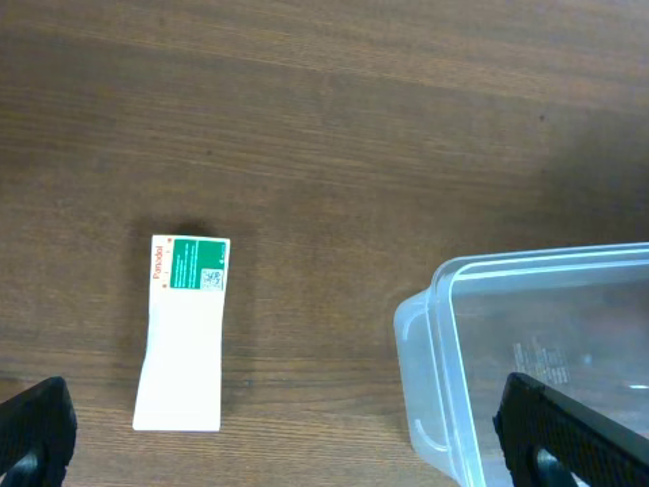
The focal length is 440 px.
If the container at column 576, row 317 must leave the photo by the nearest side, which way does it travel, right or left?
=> right
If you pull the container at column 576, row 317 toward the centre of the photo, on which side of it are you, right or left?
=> left
